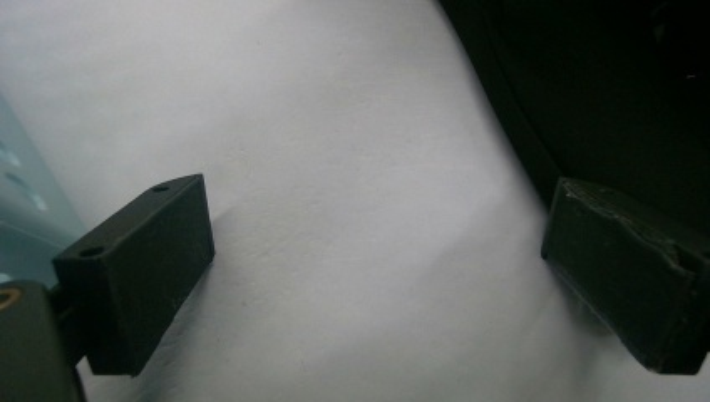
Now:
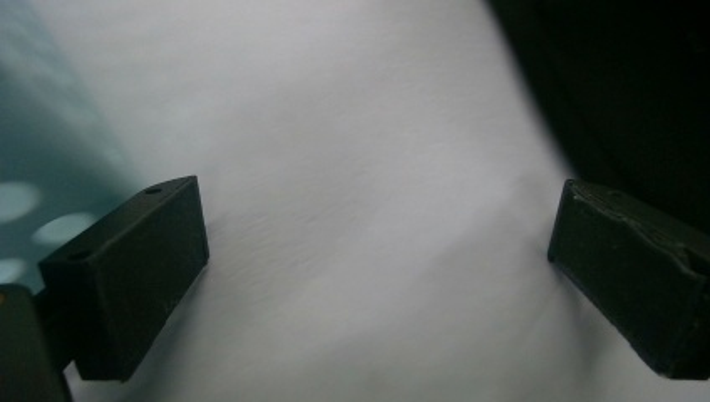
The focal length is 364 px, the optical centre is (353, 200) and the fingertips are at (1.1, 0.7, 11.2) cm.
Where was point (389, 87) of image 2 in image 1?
[356, 101]
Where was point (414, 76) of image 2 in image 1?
[381, 89]
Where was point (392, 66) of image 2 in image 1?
[359, 79]
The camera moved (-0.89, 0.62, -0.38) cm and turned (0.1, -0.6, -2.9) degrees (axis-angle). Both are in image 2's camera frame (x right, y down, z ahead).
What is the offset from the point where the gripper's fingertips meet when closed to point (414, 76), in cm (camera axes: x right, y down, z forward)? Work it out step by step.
In image 1: (381, 89)
Lens distortion: small
Corrected for the turn = (381, 89) rotated by (-0.1, 0.6, 2.9) degrees = (390, 91)
Parallax in x = 390 - 414 = -24 px
Pixels from centre = 390 - 353 = 37 px
Depth = (focal length * move right - pixels from centre * move ahead) / parallax = (364 * (-0.89) - 37 * (-0.38)) / (-24) = (-323.96 - (-14.06)) / (-24) = -309.9 / (-24) = 12.9 cm
Right of the camera = (x - centre x) * depth / focal length = (414 - 353) * 12.9 / 364 = 2.2 cm
Down from the camera = (y - centre y) * depth / focal length = (76 - 200) * 12.9 / 364 = -4.4 cm
Offset = (right, down, depth) - fingertips = (2.2, -4.4, 12.9) - (1.1, 0.7, 11.2) = (1.1, -5.1, 1.7) cm
Between the fingers? no
